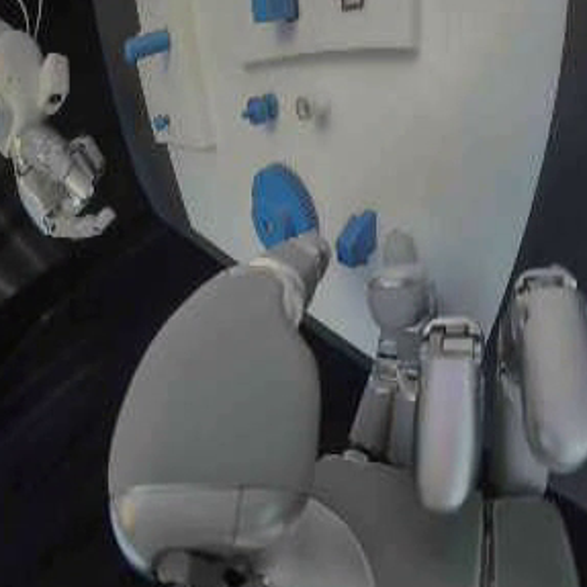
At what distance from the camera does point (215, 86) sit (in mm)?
191

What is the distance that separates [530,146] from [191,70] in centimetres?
23.8

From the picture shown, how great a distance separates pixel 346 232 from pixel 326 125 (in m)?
0.048

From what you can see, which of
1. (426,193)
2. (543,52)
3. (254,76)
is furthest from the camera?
(254,76)

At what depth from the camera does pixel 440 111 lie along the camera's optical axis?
0.312 feet

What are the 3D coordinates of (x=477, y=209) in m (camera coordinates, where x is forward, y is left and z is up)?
(0.103, -0.079, 0.030)

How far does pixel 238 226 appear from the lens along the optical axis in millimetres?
268

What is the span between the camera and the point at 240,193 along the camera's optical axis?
239 mm

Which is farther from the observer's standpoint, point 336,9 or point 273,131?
point 273,131

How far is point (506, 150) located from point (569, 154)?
25 millimetres

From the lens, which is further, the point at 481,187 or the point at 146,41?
the point at 146,41

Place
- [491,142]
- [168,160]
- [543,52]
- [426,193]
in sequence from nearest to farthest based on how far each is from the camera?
[543,52] → [491,142] → [426,193] → [168,160]

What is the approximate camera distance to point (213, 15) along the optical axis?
0.511ft

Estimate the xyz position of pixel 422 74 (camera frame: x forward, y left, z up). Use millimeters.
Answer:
(93, -50, 72)

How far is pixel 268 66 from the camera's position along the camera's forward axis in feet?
0.484

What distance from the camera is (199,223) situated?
1.081 feet

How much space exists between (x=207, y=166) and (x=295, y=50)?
154 millimetres

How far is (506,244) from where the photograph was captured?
0.099 m

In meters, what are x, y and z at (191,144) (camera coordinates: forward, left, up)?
(0.258, 0.104, 0.117)

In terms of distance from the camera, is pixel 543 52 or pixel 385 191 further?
pixel 385 191

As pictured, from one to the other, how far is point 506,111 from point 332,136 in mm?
88

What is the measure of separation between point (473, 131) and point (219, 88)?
17.6cm

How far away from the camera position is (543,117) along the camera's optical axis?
67 mm
